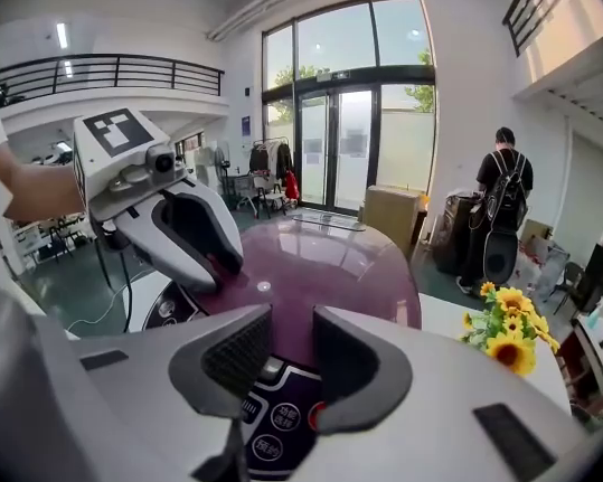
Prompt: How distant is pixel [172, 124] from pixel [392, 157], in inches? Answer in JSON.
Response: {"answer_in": 248.5}

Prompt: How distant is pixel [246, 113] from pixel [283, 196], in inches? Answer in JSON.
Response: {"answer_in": 89.5}

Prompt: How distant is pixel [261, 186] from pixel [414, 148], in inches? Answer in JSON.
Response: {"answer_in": 110.3}

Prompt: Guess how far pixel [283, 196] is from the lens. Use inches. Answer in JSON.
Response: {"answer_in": 131.5}

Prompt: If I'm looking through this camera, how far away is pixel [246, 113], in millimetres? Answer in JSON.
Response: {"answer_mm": 3224}

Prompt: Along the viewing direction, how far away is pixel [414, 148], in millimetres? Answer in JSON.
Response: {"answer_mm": 2227}

